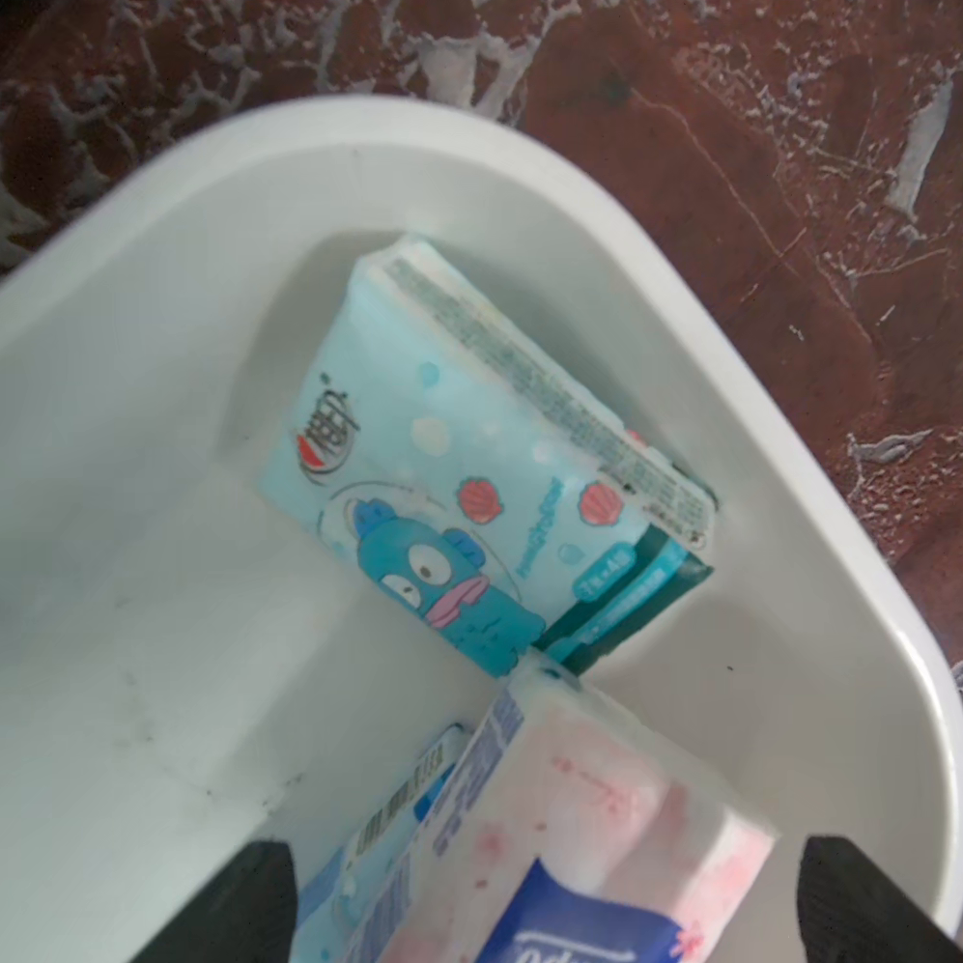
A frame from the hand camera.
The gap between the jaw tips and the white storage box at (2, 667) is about 0.127m.
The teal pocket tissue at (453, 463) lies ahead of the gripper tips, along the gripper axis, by 0.035m.
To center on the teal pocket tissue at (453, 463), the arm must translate left.
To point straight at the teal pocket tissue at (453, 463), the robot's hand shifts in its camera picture up.
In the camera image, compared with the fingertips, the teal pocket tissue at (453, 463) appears higher.
